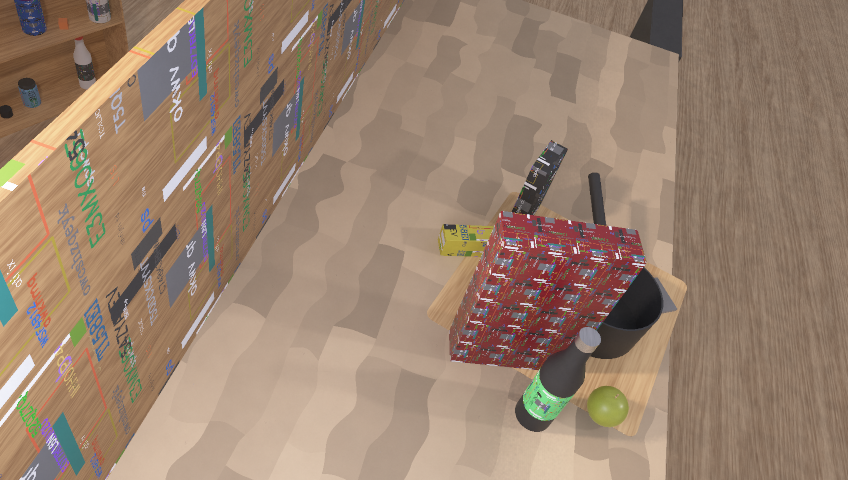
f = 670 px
How far is it from the box at pixel column 540, row 179 over to point column 798, row 293? No need to be exact.
Answer:
around 7 ft
Find the depth of the box at pixel column 540, row 179. No need to be exact.
Answer:
around 4 ft
Looking at this photo, would you say the bottle at pixel column 556, row 382 is nearer to the camera than point column 557, row 138? (yes/no)
Answer:
yes
